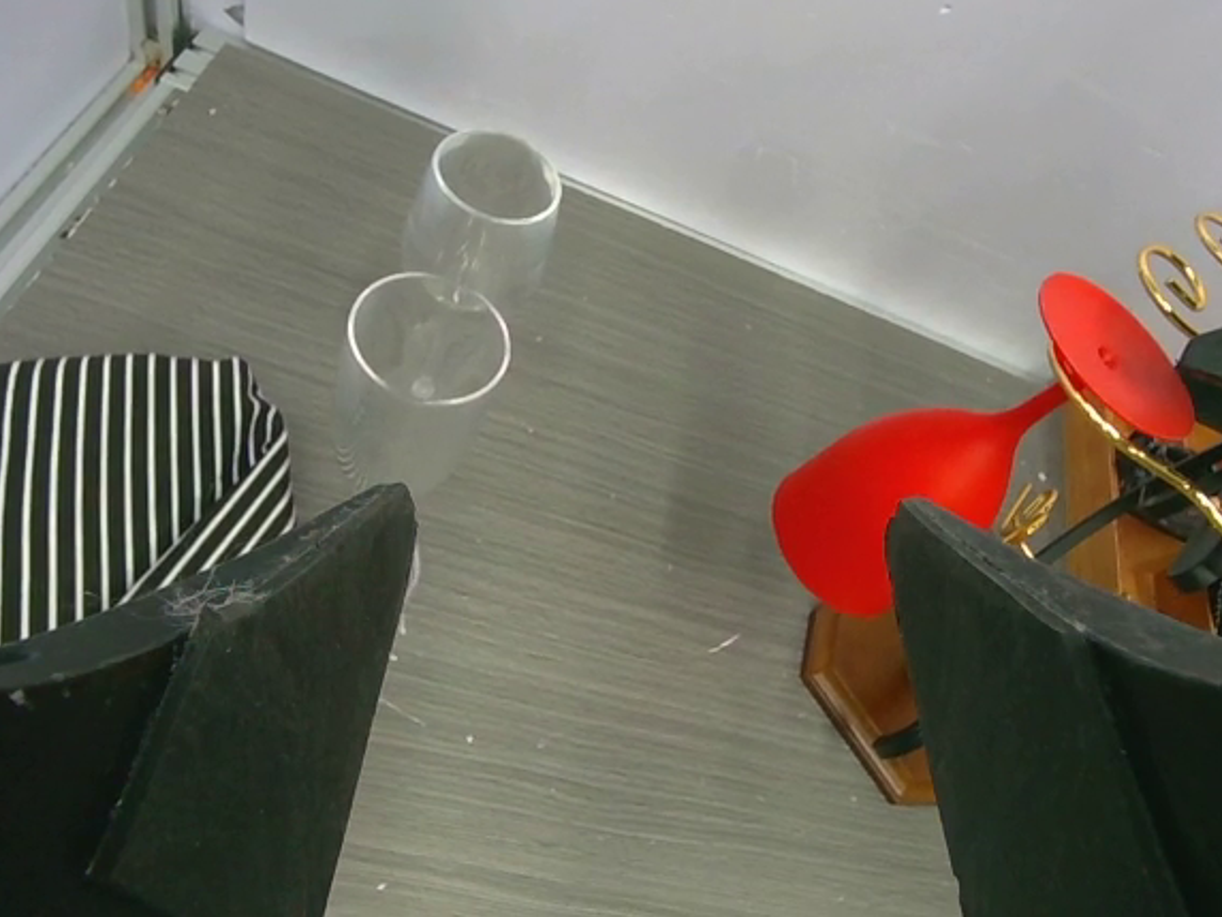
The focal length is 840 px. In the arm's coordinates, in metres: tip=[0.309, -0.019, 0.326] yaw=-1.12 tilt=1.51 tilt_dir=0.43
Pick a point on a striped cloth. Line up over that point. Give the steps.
Striped cloth: at (131, 471)
Spot straight below the gripper: (389, 813)
Gap right in the picture ≈ -0.148 m
Gap up in the picture ≈ 0.130 m
Picture right, in the arm's axes = (cos(yaw), sin(yaw)) = (cos(-1.12), sin(-1.12)) = (0.436, -0.900)
Picture up, in the arm's axes = (-sin(yaw), cos(yaw)) = (0.900, 0.436)
Move = gap right * picture right + gap up * picture up = -0.148 * (0.436, -0.900) + 0.130 * (0.900, 0.436) = (0.052, 0.190) m
Target = tip + move = (0.309, -0.019) + (0.052, 0.190) = (0.361, 0.171) m
Distance to move = sqrt(0.052^2 + 0.190^2) = 0.197 m
Lined up before the move (within 0.02 m)? 0.197 >= 0.02, so no
